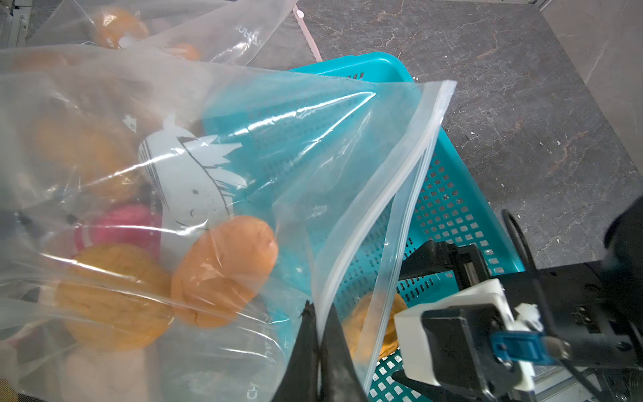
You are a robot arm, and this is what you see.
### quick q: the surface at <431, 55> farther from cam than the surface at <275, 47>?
Yep

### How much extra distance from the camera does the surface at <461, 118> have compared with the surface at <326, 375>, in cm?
37.7 cm

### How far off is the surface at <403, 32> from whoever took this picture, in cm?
48.2 cm

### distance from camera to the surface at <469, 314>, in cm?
10.3 cm

